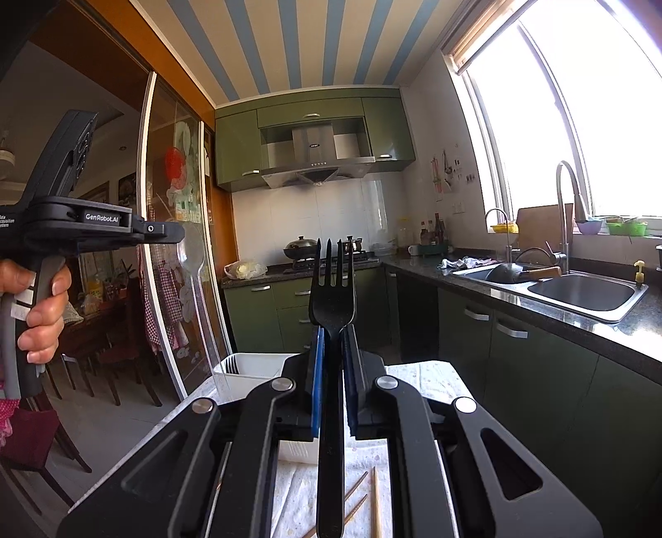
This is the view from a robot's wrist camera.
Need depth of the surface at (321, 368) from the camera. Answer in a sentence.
The surface at (321, 368) appears at a camera distance of 0.09 metres.

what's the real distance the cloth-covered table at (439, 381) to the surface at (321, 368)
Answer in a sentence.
As the crow flies, the cloth-covered table at (439, 381) to the surface at (321, 368) is 0.46 metres.

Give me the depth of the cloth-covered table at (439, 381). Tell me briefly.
The cloth-covered table at (439, 381) sits 0.45 metres from the camera.

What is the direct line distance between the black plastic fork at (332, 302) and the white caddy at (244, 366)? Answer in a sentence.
Between the black plastic fork at (332, 302) and the white caddy at (244, 366), the distance is 0.26 metres.

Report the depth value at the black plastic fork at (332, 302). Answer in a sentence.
Measured from the camera, the black plastic fork at (332, 302) is 0.14 metres away.

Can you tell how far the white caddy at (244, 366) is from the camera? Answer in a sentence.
Along the camera's viewing axis, the white caddy at (244, 366) is 0.34 metres out.

